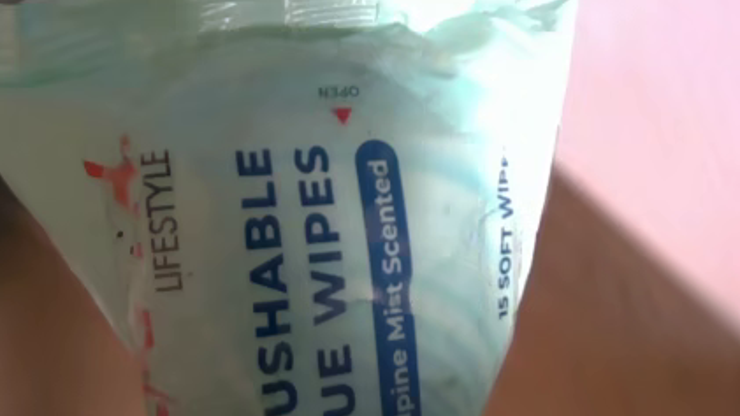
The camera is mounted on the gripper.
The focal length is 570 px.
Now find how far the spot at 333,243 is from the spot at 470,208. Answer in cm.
2.0 cm
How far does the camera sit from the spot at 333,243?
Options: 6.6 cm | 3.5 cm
6.6 cm
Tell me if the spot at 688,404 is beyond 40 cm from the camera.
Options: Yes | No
Yes
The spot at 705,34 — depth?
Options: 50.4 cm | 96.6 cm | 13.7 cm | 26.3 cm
50.4 cm
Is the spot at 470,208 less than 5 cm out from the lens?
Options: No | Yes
No
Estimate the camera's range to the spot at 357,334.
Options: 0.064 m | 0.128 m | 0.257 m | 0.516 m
0.064 m
